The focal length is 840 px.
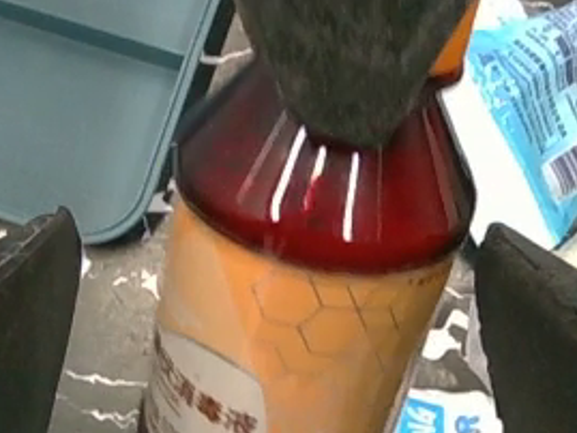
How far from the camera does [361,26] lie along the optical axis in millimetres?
88

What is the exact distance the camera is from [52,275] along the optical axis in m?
0.14

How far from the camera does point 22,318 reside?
0.403 ft

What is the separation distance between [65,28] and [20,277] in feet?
0.72

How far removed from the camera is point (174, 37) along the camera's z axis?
1.092 ft

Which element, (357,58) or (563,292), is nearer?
(357,58)

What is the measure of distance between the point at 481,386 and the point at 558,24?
13.8 cm

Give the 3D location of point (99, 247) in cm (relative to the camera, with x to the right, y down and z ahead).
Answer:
(-7.2, 1.1, 32.3)

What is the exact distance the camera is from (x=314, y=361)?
115 mm

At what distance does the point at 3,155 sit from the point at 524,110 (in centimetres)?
19.7

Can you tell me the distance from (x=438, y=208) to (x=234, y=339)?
3.3cm

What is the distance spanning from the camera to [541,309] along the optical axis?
0.11 metres

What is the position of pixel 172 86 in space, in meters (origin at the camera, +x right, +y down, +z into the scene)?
(-0.046, -0.052, 0.330)

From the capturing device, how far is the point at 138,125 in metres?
0.33

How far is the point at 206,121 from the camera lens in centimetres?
11.4

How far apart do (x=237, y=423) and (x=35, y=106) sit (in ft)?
0.77

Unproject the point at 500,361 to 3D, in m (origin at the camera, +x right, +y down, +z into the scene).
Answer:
(0.033, 0.023, 0.135)

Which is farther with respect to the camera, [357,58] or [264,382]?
[264,382]

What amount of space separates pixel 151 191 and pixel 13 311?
0.648 feet

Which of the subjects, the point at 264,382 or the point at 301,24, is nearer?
the point at 301,24

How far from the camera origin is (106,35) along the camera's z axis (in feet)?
1.04
